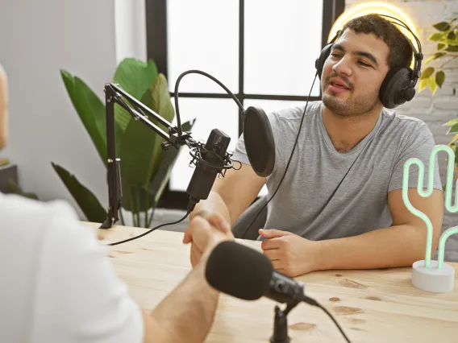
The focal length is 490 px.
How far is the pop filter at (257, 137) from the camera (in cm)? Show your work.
Edge pixels: (253, 106), (265, 177)
Physical size across the view ≈ 13.6 cm
Apparent size = sqrt((265 - 253)^2 + (177 - 106)^2) = 72 px
Depth = focal length * physical size / apparent size = 490 * 13.6 / 72 = 92.6 cm
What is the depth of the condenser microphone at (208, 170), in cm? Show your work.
Edge pixels: (220, 130), (195, 202)
Physical size across the view ≈ 15.3 cm
Apparent size = sqrt((220 - 195)^2 + (202 - 130)^2) = 76 px
Depth = focal length * physical size / apparent size = 490 * 15.3 / 76 = 98.6 cm
